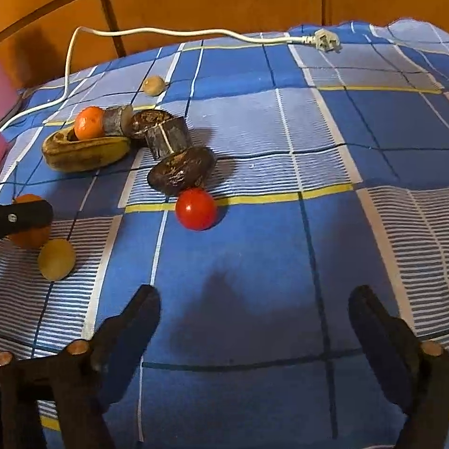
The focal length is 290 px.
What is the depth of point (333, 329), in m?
0.129
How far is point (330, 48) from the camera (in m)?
0.363
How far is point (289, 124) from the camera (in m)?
0.249
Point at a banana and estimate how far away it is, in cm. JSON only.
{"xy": [67, 154], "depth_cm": 21.7}
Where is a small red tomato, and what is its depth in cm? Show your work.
Pixel: (195, 205)
Edge pixels: (196, 188), (196, 230)
Apparent size = 230 - 188 = 42 px
True size ≈ 2.6 cm
Distance = focal length × true size / apparent size = 290 × 2.6 / 42 = 18.0 cm
